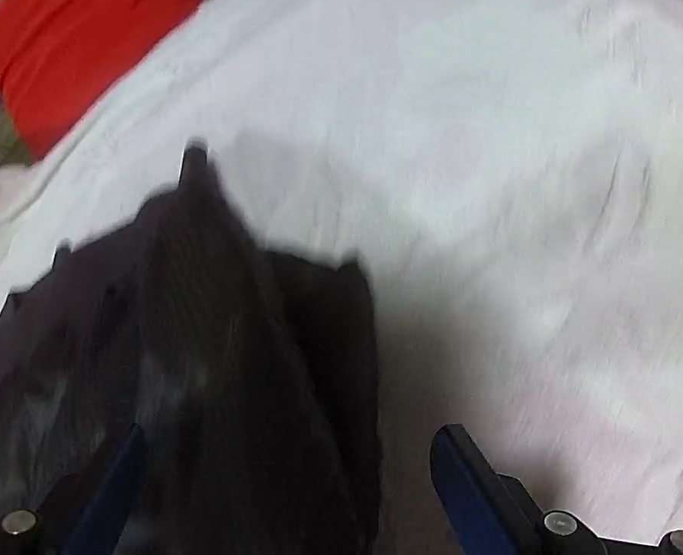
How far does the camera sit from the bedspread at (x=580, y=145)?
18.3 cm.
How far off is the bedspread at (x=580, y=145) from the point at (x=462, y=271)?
8.0 cm.
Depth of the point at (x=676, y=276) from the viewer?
14.1 cm.
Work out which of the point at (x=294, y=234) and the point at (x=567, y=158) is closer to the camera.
The point at (x=567, y=158).
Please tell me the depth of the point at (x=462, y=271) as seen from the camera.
18.6 cm.
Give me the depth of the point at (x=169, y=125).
38.2 cm.
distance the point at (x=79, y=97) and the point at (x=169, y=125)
36.8 cm.
